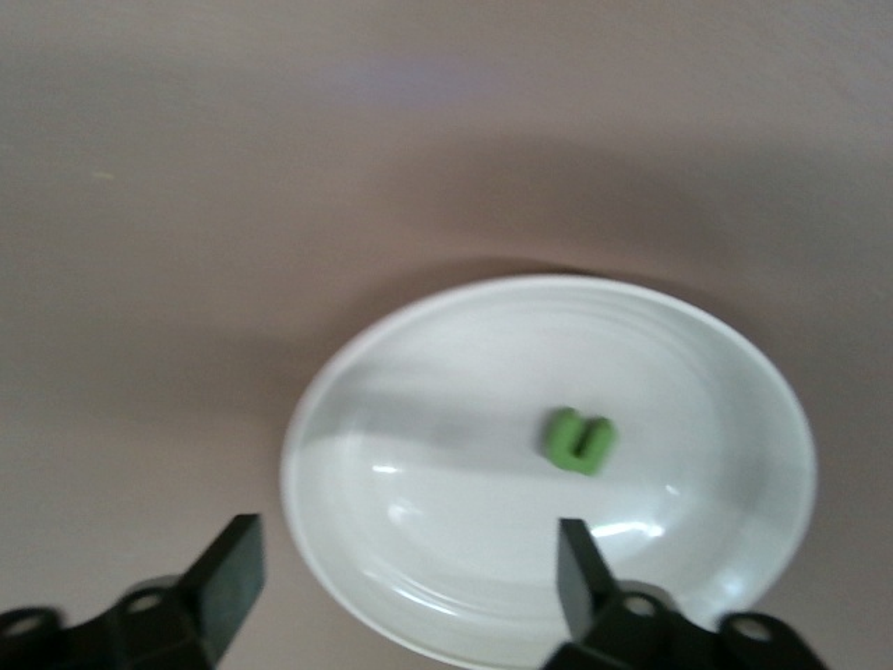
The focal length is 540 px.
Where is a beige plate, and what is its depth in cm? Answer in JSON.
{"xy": [405, 459], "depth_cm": 22.5}
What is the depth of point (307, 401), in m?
0.193
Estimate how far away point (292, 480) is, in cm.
20.9
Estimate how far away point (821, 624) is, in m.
0.255
